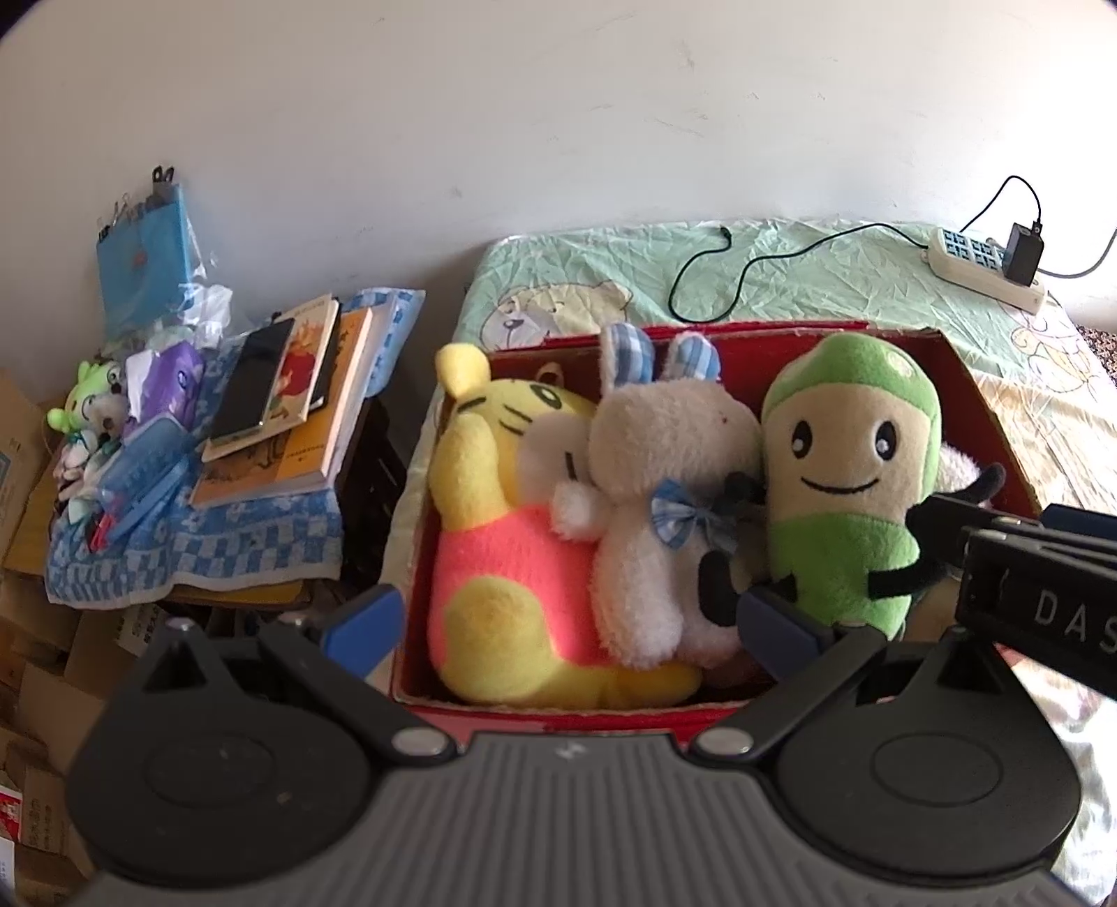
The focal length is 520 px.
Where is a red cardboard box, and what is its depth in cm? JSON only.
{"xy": [754, 354], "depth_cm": 26.7}
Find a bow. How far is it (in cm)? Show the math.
Pixel: (676, 515)
Edge pixels: (651, 500), (732, 553)
Size in the image = sqrt((732 - 651)^2 + (553 - 500)^2) = 97 px
Real size: about 3.7 cm
Depth = focal length * real size / size in the image = 520 * 3.7 / 97 = 19.8 cm
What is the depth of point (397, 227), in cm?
60.7
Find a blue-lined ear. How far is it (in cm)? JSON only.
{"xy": [692, 357], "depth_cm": 24.8}
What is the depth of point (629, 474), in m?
0.191
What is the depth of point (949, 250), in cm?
46.3
